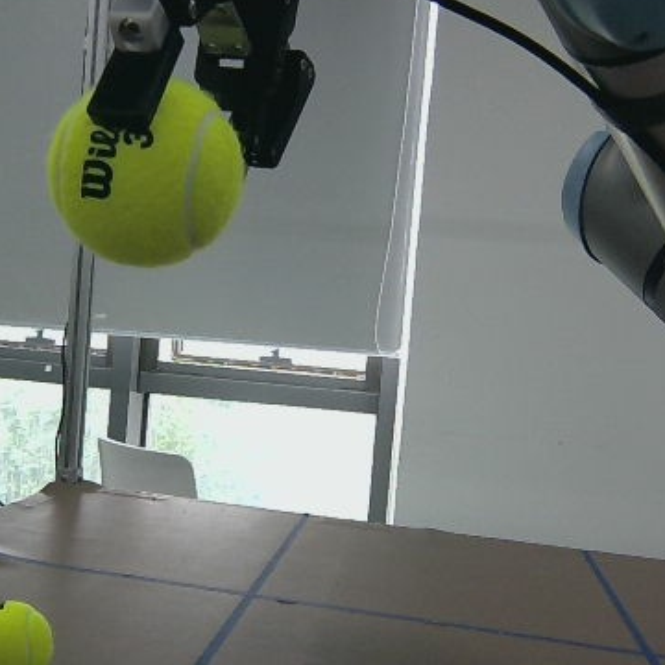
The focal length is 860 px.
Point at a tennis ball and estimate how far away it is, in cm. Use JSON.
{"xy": [145, 198], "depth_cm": 27.0}
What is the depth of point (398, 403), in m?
2.463
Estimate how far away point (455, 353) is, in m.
2.387
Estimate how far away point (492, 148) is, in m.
2.348
